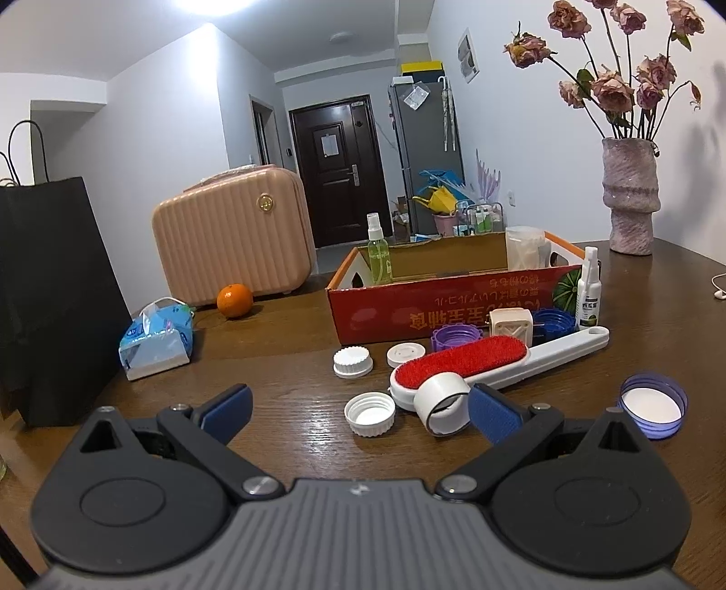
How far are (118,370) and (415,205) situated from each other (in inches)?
116.51

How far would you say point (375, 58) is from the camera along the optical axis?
3.699m

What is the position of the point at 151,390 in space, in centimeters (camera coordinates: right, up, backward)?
(-26.7, -11.1, -36.4)

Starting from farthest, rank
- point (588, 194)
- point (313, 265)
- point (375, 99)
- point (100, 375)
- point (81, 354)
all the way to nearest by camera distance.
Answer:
point (375, 99)
point (588, 194)
point (313, 265)
point (100, 375)
point (81, 354)

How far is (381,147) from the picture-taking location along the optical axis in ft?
14.543

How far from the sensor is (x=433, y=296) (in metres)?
0.364

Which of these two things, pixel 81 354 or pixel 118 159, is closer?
pixel 81 354

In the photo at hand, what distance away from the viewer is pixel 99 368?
0.384m

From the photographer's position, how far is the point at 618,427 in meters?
0.072

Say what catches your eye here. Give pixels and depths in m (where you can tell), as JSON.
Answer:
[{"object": "red box", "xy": [449, 304], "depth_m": 0.365}, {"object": "tape ring", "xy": [443, 404]}, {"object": "lint brush", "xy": [495, 363], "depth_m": 0.265}, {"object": "white cap", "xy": [370, 414], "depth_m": 0.261}, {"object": "spray bottle", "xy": [589, 295], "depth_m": 0.300}]

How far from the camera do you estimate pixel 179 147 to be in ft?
8.059

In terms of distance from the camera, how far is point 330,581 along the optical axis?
36mm

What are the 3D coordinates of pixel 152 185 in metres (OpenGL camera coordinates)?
(-1.938, 1.092, -2.581)

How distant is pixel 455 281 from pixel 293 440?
0.228m

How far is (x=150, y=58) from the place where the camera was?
6.961 feet

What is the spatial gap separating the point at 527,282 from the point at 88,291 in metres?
0.605

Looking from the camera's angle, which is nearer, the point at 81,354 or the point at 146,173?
the point at 81,354

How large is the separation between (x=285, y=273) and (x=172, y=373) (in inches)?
10.96
